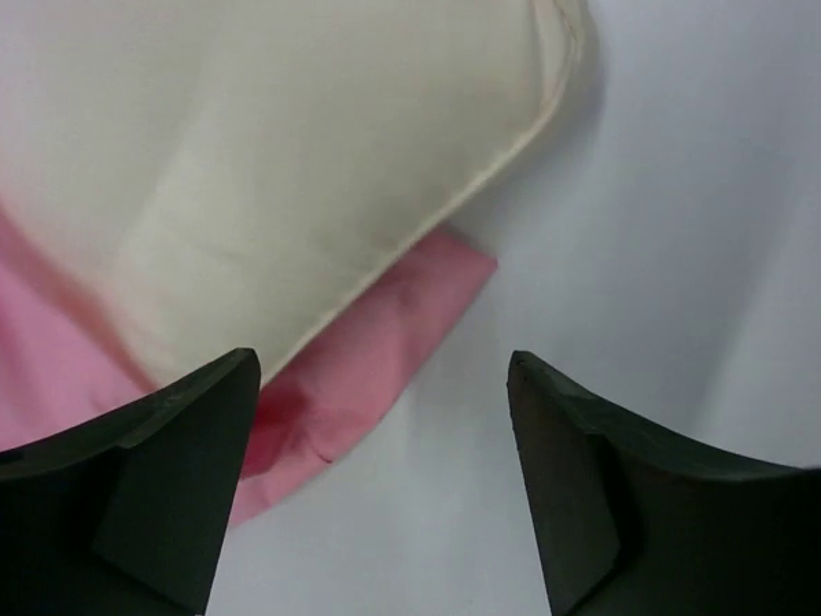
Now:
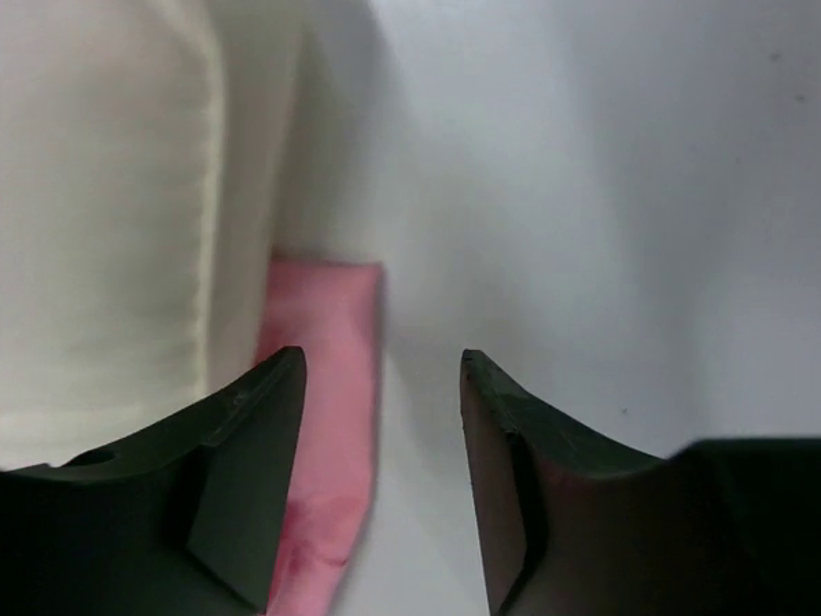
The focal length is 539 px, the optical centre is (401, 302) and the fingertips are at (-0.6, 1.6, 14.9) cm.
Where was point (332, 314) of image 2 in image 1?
[443, 279]
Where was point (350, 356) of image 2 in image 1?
[437, 314]
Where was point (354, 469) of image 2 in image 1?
[375, 393]
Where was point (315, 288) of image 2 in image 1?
[448, 260]
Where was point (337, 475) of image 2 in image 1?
[356, 391]
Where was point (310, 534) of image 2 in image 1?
[312, 428]
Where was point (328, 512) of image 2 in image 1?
[335, 418]
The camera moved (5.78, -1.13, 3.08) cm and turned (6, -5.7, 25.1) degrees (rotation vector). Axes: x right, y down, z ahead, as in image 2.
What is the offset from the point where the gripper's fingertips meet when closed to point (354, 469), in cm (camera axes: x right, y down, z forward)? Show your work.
Match in image 1: (375, 393)
Lens distortion: small
Corrected for the turn = (375, 393) rotated by (-6, 5.7, -25.1) degrees = (482, 442)
Disparity in x = 482 - 354 = 128 px
Pixels from centre = 482 - 401 = 81 px
Depth = (focal length * move right - pixels from centre * move ahead) / disparity = (539 * 5.78 - 81 * 3.08) / 128 = (3115.42 - 249.48) / 128 = 2865.94 / 128 = 22.4 cm
Right of the camera = (x - centre x) * depth / focal length = (354 - 401) * 22.4 / 539 = -2.0 cm
Down from the camera = (y - centre y) * depth / focal length = (469 - 302) * 22.4 / 539 = 6.9 cm
Offset = (right, down, depth) - fingertips = (-2.0, 6.9, 22.4) - (-0.6, 1.6, 14.9) = (-1.4, 5.3, 7.5) cm
Between the fingers? no
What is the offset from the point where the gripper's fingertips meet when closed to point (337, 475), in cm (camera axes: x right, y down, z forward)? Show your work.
Match in image 1: (356, 391)
Lens distortion: small
Corrected for the turn = (356, 391) rotated by (-6, 5.7, -25.1) degrees = (463, 448)
Disparity in x = 463 - 337 = 126 px
Pixels from centre = 463 - 401 = 62 px
Depth = (focal length * move right - pixels from centre * move ahead) / disparity = (539 * 5.78 - 62 * 3.08) / 126 = (3115.42 - 190.96) / 126 = 2924.46 / 126 = 23.2 cm
Right of the camera = (x - centre x) * depth / focal length = (337 - 401) * 23.2 / 539 = -2.8 cm
Down from the camera = (y - centre y) * depth / focal length = (475 - 302) * 23.2 / 539 = 7.4 cm
Offset = (right, down, depth) - fingertips = (-2.8, 7.4, 23.2) - (-0.6, 1.6, 14.9) = (-2.2, 5.8, 8.3) cm
Between the fingers? no
